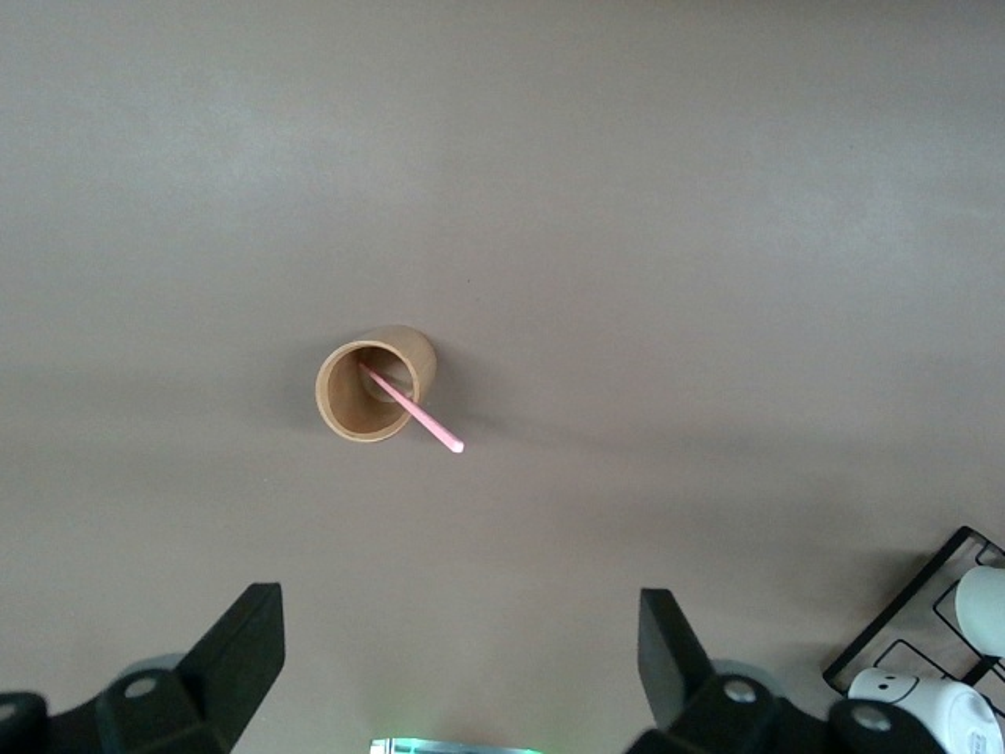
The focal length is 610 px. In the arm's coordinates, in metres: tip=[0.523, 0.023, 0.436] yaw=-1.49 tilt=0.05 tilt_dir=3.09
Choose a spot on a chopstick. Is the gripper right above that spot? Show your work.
Chopstick: at (424, 417)
Going straight down, the gripper lands at: (493, 366)
Error right in the image ≈ -0.046 m
Error up in the image ≈ -0.011 m
Image right, in the arm's axes = (cos(yaw), sin(yaw)) = (cos(-1.49), sin(-1.49)) = (0.081, -0.997)
Image up, in the arm's axes = (-sin(yaw), cos(yaw)) = (0.997, 0.081)
Move = error right × image right + error up × image up = -0.046 × (0.081, -0.997) + (-0.011) × (0.997, 0.081) = (-0.015, 0.045) m
New position = tip + move = (0.523, 0.023) + (-0.015, 0.045) = (0.508, 0.068) m
Distance to move = √((-0.015)² + 0.045²) = 0.047 m
Lined up (within 0.02 m)? 0.047 ≥ 0.02, so no
